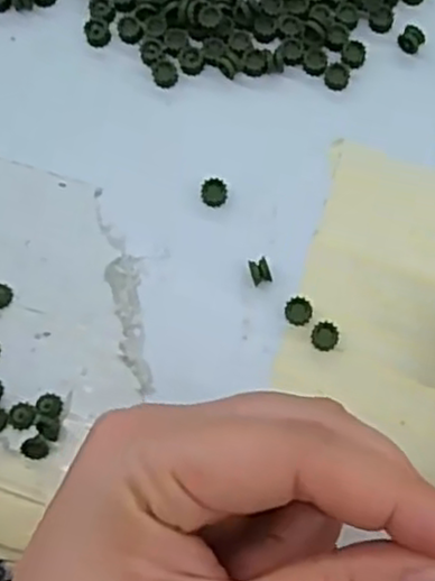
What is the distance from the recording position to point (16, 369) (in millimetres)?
254

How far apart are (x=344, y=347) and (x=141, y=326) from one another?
66 mm

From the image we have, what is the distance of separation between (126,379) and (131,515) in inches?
3.60

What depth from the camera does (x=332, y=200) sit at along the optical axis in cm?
26.1

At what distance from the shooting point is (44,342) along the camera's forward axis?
25.6cm

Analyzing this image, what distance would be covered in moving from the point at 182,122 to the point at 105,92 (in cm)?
2.9

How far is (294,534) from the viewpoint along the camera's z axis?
0.597 feet

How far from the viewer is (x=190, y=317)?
253 mm

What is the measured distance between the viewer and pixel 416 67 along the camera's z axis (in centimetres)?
27.1

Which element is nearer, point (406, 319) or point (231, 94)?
point (406, 319)

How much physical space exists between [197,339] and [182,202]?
0.157 feet

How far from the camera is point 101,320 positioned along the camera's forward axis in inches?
10.07

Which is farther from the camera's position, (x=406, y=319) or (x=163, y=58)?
(x=163, y=58)

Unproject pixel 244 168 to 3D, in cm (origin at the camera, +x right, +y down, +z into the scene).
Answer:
(1.0, -4.2, 26.7)

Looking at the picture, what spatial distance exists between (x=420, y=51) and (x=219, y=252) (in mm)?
103

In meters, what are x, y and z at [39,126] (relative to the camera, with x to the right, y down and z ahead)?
(-0.060, -0.056, 0.276)

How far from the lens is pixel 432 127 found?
265 millimetres

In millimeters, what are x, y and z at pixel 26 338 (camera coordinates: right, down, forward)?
(-61, 15, 257)

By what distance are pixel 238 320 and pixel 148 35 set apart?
4.20 inches

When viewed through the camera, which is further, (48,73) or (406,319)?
(48,73)

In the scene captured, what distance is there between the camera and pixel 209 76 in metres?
0.276
